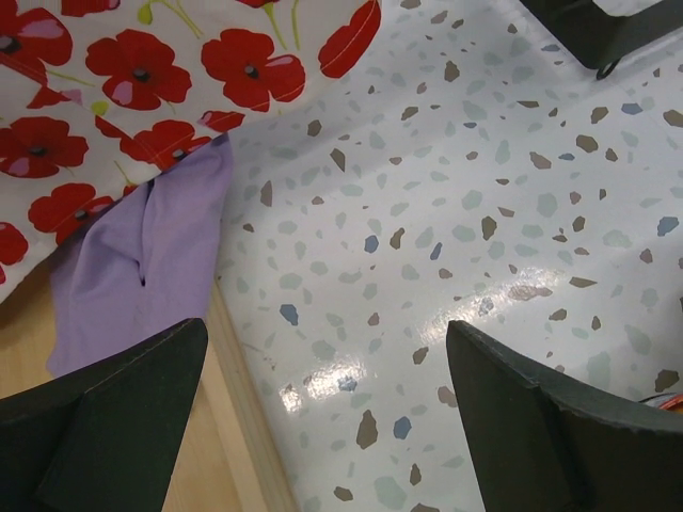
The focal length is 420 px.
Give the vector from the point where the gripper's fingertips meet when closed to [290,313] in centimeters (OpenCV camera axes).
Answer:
(-3.9, 2.0, 19.6)

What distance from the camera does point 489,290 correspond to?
0.319m

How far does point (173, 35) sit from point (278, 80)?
0.066m

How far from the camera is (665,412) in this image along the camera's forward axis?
0.073 metres

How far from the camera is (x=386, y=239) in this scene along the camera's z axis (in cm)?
34.9

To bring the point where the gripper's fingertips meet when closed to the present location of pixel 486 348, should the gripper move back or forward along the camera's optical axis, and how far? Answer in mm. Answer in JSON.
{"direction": "back", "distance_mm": 35}

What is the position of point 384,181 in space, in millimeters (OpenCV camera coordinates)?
(32, -68, 368)

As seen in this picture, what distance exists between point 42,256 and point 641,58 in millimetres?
542

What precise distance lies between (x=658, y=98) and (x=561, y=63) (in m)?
0.084

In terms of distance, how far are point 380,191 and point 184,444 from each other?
26.0cm

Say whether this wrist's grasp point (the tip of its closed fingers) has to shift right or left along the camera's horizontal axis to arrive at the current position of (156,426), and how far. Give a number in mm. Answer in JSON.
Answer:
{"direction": "left", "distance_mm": 43}

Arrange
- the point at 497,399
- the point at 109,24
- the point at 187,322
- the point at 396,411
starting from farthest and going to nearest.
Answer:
1. the point at 396,411
2. the point at 109,24
3. the point at 187,322
4. the point at 497,399

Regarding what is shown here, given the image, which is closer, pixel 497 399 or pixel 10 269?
pixel 497 399

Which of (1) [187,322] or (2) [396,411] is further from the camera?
(2) [396,411]

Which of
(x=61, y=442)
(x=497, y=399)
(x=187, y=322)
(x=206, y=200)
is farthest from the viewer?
(x=206, y=200)

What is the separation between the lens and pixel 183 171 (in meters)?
0.336

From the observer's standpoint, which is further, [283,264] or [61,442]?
[283,264]

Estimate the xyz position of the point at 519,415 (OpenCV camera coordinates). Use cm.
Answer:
(3.7, 3.3, 8.9)

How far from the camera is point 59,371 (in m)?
0.345

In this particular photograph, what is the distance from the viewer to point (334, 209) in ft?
1.207

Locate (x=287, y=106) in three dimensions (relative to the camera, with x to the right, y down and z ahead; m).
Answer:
(-0.042, -0.105, 0.284)

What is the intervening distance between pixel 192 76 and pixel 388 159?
175mm

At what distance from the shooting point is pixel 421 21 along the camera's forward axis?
42.0 centimetres

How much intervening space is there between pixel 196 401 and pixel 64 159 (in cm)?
21.0

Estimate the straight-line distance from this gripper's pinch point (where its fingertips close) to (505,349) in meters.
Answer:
0.062

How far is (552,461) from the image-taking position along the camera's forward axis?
75 mm

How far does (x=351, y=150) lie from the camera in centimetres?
38.5
